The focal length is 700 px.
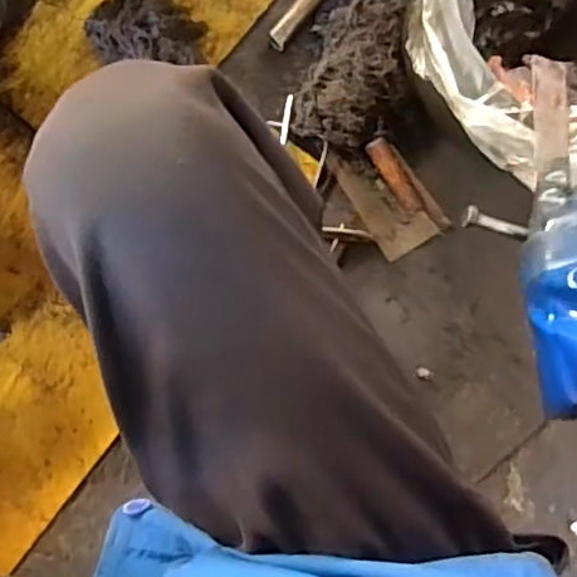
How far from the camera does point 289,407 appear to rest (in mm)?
356

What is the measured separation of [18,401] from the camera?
0.759 meters

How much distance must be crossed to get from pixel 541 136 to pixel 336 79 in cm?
24.5

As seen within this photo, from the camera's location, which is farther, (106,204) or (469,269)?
(469,269)

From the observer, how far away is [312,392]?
0.355 m

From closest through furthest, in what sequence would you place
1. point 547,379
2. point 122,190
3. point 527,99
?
point 122,190 → point 547,379 → point 527,99

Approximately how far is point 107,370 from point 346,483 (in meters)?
0.141

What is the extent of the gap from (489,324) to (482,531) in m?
0.454

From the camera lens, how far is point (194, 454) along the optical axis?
1.314 ft

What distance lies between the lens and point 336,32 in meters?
0.818

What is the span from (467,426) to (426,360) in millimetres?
90

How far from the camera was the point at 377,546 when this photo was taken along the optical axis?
39.1cm

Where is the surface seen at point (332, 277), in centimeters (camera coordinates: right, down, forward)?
(2.2, -0.6, 37.2)

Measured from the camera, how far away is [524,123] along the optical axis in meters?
0.682

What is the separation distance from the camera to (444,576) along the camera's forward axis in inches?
14.86

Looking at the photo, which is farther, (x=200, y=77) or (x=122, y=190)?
(x=200, y=77)

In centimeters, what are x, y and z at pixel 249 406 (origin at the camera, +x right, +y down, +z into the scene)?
(-2.0, 6.0, 35.7)

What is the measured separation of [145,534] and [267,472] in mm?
143

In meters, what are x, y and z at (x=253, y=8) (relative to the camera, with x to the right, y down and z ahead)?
(-0.043, -0.335, 0.832)

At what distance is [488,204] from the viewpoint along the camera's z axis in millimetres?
834

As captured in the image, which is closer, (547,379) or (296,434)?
(296,434)

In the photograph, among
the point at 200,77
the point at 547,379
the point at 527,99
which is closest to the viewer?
the point at 200,77

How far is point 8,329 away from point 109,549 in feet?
1.244
